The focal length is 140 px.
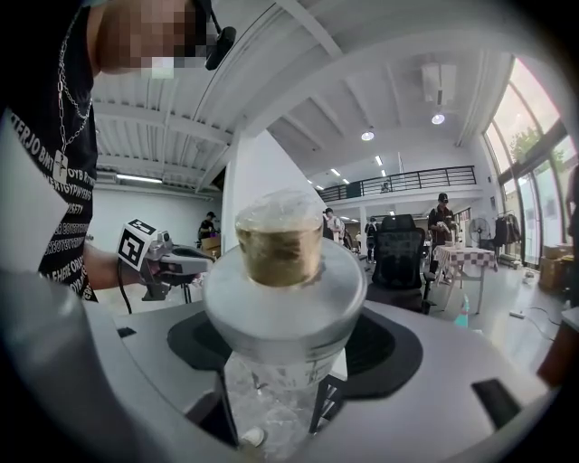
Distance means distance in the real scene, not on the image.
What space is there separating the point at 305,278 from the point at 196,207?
206.01 inches

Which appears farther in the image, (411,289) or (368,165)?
(368,165)

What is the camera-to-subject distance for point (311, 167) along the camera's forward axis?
729.8 cm

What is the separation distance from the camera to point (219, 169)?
2656 mm

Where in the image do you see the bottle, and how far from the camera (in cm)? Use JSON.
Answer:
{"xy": [279, 307], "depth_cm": 5.4}

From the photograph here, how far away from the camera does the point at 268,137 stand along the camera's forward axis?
3.024 metres

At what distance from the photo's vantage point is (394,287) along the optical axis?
1.101 m

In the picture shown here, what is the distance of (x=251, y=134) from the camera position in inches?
65.97

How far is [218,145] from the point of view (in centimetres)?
216.3

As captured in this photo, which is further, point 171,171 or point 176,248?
point 171,171

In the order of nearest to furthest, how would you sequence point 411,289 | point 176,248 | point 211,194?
1. point 176,248
2. point 411,289
3. point 211,194

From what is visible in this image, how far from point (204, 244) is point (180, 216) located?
2.291 metres

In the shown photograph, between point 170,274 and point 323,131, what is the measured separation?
7.400 meters

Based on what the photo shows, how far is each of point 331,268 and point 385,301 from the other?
3.770 ft

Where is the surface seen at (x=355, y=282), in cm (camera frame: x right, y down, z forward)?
(3.2, 2.7, 6.2)

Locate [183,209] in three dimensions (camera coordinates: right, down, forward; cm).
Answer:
(-357.0, -66.9, 377.9)

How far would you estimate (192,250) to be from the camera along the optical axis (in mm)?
254

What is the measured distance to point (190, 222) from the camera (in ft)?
12.866
